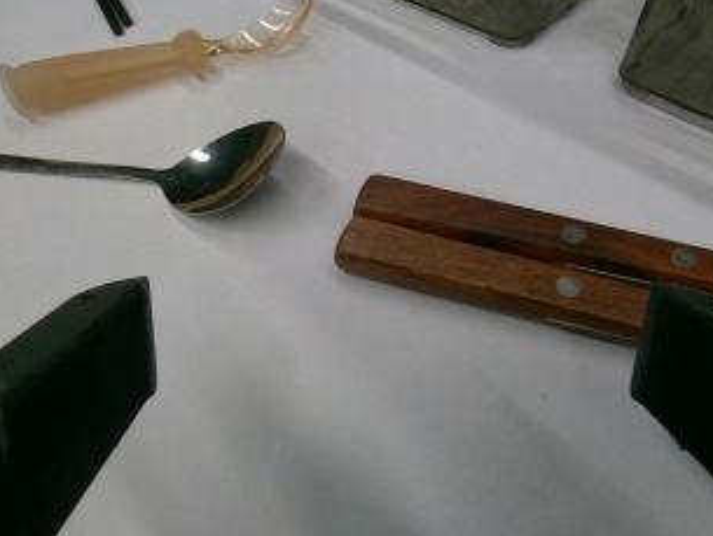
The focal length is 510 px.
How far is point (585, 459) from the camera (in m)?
0.111
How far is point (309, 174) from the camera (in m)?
0.171
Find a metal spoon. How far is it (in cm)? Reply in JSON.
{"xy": [216, 176], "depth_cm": 15.6}
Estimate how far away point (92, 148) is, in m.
0.192
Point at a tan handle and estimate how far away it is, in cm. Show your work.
Location: (50, 85)
Endpoints: (4, 93), (207, 55)
Size in the image = √((207 − 4)² + (93 − 55)²) = 207 px
Real size ≈ 7.9 cm
Distance = focal length × real size / size in the image = 510 × 7.9 / 207 = 19.5 cm
